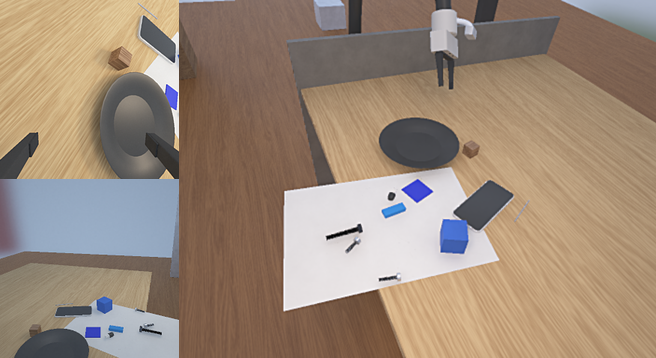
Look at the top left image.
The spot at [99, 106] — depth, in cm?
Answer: Approximately 27.4 cm.
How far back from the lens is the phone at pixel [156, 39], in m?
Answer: About 0.403 m.
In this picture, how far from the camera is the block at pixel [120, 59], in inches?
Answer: I'd say 11.0 in.
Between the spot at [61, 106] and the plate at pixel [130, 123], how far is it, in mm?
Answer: It comes to 155 mm.
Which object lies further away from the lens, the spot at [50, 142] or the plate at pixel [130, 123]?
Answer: I think the plate at pixel [130, 123].
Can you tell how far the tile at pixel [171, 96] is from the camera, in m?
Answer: Its depth is about 0.405 m.
